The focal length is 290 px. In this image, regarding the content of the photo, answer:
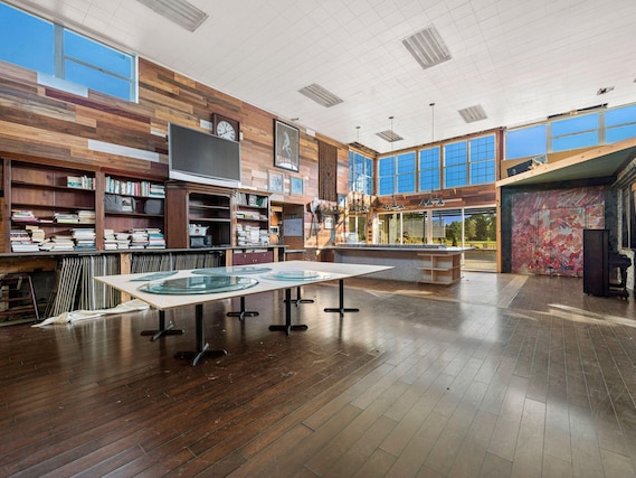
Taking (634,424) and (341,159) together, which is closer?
(634,424)

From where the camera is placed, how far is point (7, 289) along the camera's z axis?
3.83 meters

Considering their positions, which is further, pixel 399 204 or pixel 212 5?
pixel 399 204

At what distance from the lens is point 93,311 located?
12.9 ft

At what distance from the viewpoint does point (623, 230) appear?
258 inches

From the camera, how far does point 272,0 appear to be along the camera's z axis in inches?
159

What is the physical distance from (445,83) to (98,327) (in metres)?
7.70

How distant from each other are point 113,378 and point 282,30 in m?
5.22

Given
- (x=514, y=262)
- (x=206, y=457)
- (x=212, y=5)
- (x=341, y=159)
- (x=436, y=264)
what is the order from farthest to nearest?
(x=341, y=159)
(x=514, y=262)
(x=436, y=264)
(x=212, y=5)
(x=206, y=457)

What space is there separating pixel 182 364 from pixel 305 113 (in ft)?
23.2

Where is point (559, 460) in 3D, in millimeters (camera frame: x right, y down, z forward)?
(1143, 1048, 1387)

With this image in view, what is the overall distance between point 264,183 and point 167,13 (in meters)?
3.87

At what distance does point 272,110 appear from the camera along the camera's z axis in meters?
7.55

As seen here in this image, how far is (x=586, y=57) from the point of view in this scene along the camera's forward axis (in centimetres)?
550

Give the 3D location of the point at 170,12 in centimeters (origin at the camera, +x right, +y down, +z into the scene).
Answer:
(-216, -330, 418)

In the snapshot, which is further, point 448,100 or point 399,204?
point 399,204

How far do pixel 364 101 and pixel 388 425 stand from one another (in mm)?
7238

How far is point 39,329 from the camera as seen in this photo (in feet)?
11.2

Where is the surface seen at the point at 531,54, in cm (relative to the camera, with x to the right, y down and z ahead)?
(393, -340, 538)

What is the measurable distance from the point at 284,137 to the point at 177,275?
6.12 m

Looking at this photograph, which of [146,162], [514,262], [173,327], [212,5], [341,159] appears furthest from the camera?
[341,159]

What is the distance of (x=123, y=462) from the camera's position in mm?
1359

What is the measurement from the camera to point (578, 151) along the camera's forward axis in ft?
24.6
